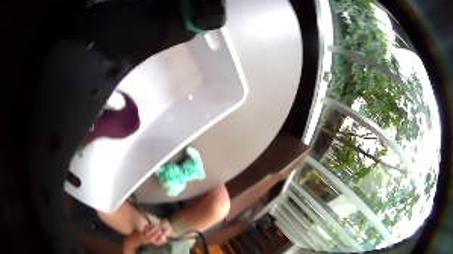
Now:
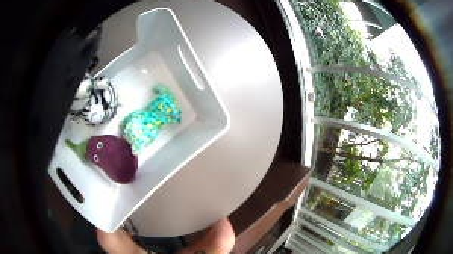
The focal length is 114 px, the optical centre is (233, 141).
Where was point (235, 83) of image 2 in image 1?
[253, 45]
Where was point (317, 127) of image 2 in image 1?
[324, 107]
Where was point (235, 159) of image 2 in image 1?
[241, 129]
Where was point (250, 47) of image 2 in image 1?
[276, 9]
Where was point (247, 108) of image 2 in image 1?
[262, 75]
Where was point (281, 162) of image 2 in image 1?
[281, 134]
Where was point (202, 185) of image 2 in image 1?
[204, 153]
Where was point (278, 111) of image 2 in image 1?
[293, 84]
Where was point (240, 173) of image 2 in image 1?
[243, 143]
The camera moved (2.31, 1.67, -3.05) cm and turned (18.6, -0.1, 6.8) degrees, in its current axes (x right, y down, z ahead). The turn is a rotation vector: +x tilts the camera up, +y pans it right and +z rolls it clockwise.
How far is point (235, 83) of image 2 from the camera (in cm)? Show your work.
Match in image 1: (253, 45)
Lens distortion: too large to triangulate
Estimated depth ≈ 35.1 cm
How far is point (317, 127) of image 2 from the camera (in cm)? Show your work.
Match in image 1: (324, 107)
Lens distortion: too large to triangulate
Estimated depth ≈ 139.0 cm
